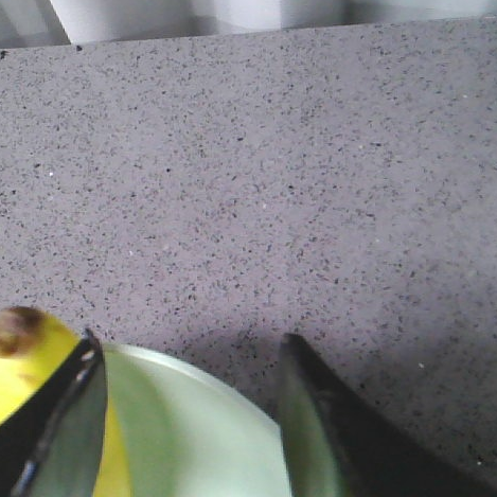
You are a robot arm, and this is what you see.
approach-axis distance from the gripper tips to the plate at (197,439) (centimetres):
5.4
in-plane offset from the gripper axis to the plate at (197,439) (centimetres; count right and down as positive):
[+0.5, +6.7]
